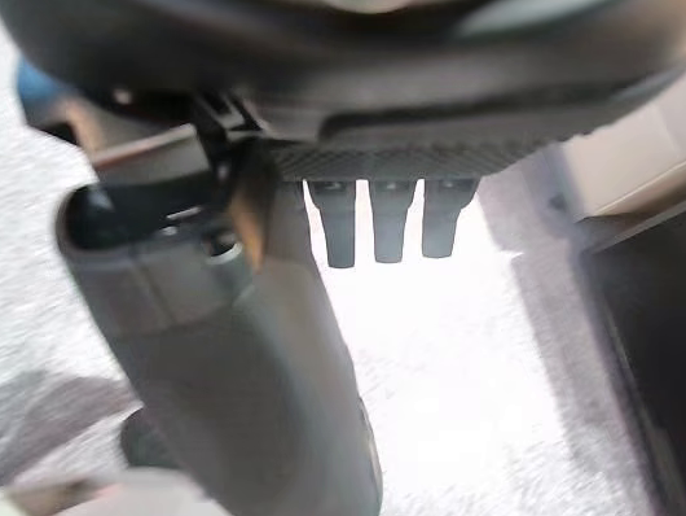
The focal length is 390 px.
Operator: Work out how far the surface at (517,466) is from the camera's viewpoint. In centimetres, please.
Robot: Approximately 49.4 cm.
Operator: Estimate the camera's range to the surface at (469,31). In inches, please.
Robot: About 1.8 in from the camera.
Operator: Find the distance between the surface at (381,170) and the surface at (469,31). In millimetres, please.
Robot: It comes to 33 mm.
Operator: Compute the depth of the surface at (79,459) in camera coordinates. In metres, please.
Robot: The surface at (79,459) sits about 0.414 m away.
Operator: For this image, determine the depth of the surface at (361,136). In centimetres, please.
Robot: The camera is 6.0 cm from the surface at (361,136).
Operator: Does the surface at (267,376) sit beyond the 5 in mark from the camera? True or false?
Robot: false
